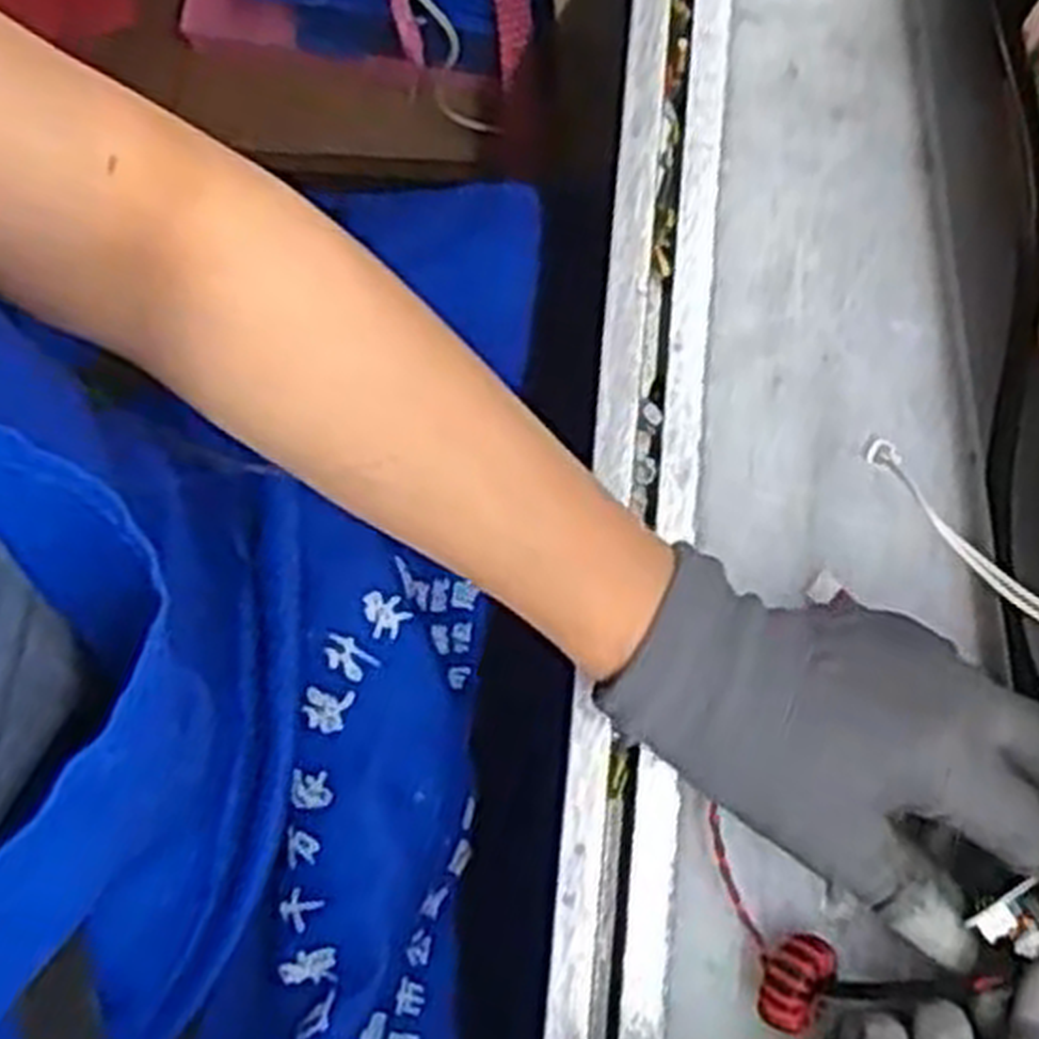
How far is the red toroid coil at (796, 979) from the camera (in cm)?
42.8
